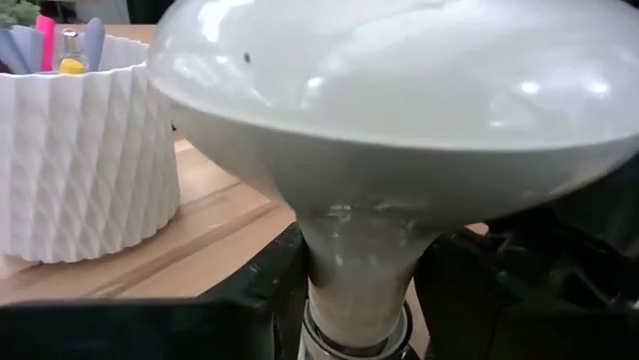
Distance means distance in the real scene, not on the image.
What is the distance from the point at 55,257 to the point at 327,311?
0.19 m

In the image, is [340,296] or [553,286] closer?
[340,296]

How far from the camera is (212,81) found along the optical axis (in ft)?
0.20

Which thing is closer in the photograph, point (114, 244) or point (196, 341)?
point (196, 341)

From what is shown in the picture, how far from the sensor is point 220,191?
0.29 metres

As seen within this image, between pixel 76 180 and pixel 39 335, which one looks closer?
pixel 39 335

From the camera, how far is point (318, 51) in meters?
0.05

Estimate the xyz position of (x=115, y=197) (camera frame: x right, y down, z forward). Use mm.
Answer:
(-126, 9, 195)

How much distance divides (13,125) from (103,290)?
0.10m

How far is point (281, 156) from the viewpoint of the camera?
6.0cm

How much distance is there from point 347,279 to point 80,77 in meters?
0.16

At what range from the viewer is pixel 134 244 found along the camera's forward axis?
21.9 cm

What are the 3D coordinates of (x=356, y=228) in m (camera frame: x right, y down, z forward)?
(0.008, 0.010, 0.074)

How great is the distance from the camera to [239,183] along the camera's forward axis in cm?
30.8

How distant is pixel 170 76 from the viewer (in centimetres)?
6.6

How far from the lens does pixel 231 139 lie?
6.2 cm

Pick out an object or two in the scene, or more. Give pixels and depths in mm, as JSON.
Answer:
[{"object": "white lightbulb", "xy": [400, 100], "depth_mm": 52}]

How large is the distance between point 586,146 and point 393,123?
0.110 feet
